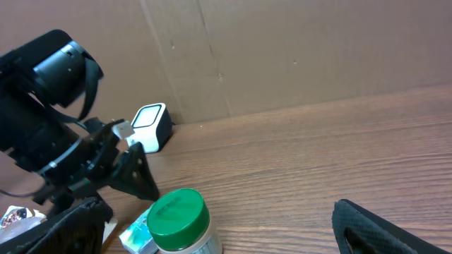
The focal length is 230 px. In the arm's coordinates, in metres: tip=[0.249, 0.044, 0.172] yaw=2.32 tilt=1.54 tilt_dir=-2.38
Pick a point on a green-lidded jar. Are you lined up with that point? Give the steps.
Green-lidded jar: at (182, 230)
Spot straight below the gripper: below the picture
Error right in the picture: about -0.069 m
Error up in the picture: about 0.085 m
Picture right, in the arm's axes = (cos(yaw), sin(yaw)) = (cos(2.32), sin(2.32)) = (-0.681, 0.732)
Picture up, in the arm's axes = (-sin(yaw), cos(yaw)) = (-0.732, -0.681)
Move = error right * picture right + error up * picture up = -0.069 * (-0.681, 0.732) + 0.085 * (-0.732, -0.681) = (-0.015, -0.108) m
Target = tip + move = (0.249, 0.044) + (-0.015, -0.108) = (0.234, -0.064) m
Length of the move = sqrt((-0.015)^2 + (-0.108)^2) = 0.109 m
Lined up (within 0.02 m)? 0.109 >= 0.02, so no
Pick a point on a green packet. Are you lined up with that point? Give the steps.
Green packet: at (137, 240)
Spot straight below the gripper: below the picture
Error right in the picture: about -0.155 m
Error up in the picture: about 0.125 m
Picture right, in the arm's axes = (cos(yaw), sin(yaw)) = (cos(2.32), sin(2.32)) = (-0.681, 0.732)
Picture up, in the arm's axes = (-sin(yaw), cos(yaw)) = (-0.732, -0.681)
Move = error right * picture right + error up * picture up = -0.155 * (-0.681, 0.732) + 0.125 * (-0.732, -0.681) = (0.014, -0.199) m
Target = tip + move = (0.249, 0.044) + (0.014, -0.199) = (0.263, -0.155) m
Length of the move = sqrt(0.014^2 + (-0.199)^2) = 0.199 m
Lined up (within 0.02 m)? 0.199 >= 0.02, so no
